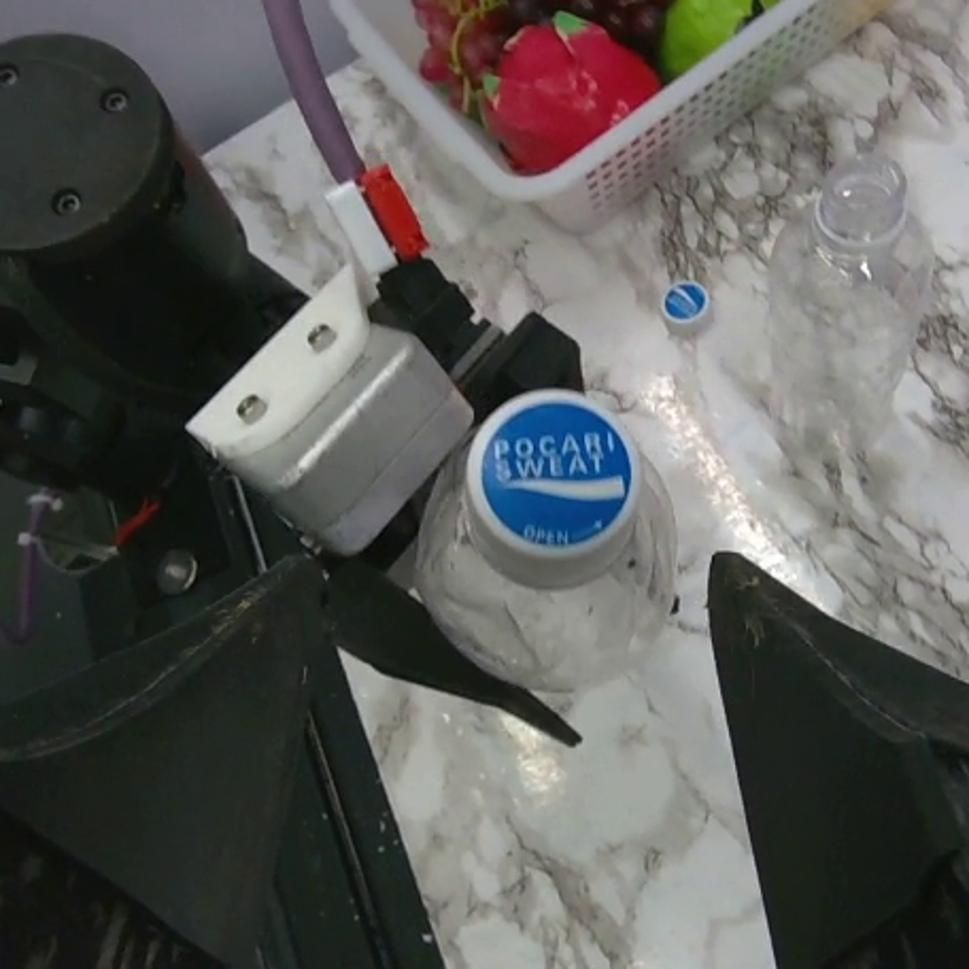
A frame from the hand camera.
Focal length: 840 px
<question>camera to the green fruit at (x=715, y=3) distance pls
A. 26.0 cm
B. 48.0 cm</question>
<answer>B. 48.0 cm</answer>
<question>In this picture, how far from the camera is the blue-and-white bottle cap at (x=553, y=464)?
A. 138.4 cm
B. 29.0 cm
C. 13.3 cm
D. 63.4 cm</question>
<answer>C. 13.3 cm</answer>
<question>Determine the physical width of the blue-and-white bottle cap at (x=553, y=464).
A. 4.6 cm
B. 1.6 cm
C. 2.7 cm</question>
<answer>C. 2.7 cm</answer>
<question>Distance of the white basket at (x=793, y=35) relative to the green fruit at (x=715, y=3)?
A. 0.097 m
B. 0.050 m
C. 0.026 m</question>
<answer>B. 0.050 m</answer>
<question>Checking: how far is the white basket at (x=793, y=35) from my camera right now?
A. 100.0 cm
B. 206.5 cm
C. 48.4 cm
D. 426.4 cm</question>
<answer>C. 48.4 cm</answer>
